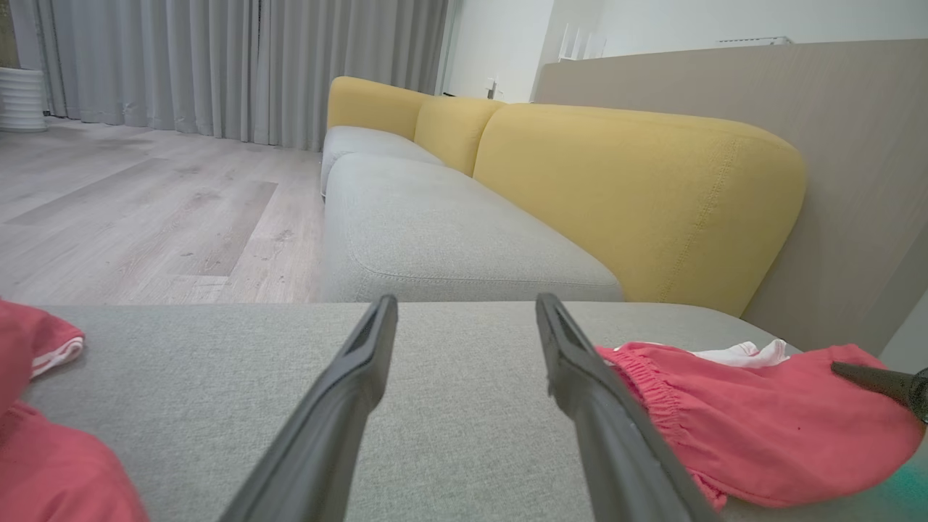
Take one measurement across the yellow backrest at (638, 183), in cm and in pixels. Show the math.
Physical size ~ 41.6 cm
Edge pixels: (623, 290), (648, 113)
Size in pixels = sqrt((648 - 623)**2 + (290 - 113)**2) = 179 px
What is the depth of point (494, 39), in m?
2.135
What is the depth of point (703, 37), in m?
1.212
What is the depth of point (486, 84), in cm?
220.7
